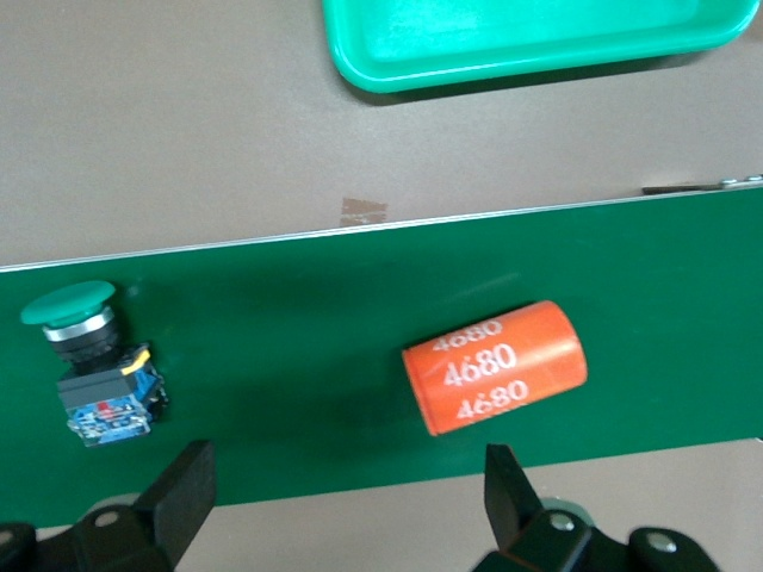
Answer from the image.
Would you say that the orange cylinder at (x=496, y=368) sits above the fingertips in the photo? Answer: yes
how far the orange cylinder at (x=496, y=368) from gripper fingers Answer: 8.2 centimeters
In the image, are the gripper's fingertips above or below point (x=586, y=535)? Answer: above
